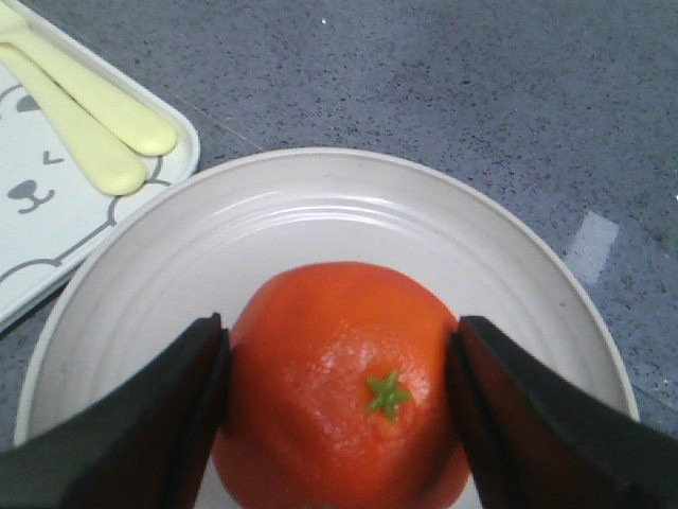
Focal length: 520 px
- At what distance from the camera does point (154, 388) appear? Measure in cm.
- Depth: 8.4cm.
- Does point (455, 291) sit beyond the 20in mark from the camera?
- No.
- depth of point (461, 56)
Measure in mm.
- The depth is 319mm.
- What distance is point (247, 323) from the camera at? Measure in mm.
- That's 121mm.
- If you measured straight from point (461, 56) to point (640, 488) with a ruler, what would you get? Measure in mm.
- ~301mm
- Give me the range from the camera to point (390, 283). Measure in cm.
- 12.4cm or so.
